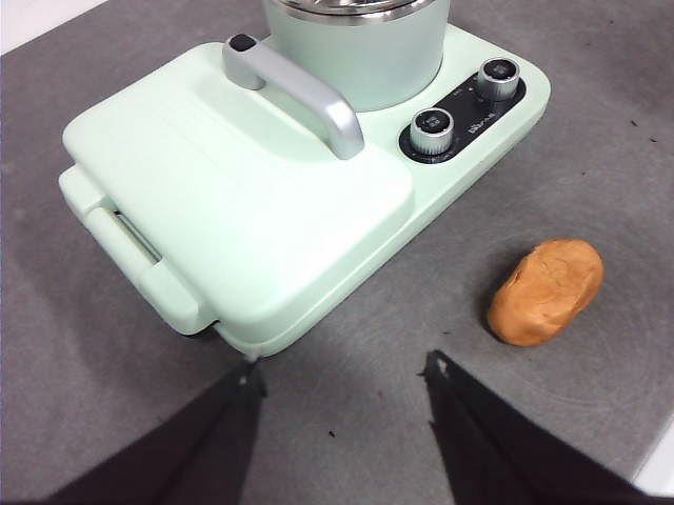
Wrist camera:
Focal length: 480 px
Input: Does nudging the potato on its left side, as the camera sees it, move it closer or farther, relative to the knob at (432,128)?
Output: farther
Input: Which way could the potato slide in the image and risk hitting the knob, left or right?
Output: left
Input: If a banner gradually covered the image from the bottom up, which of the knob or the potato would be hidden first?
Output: the potato
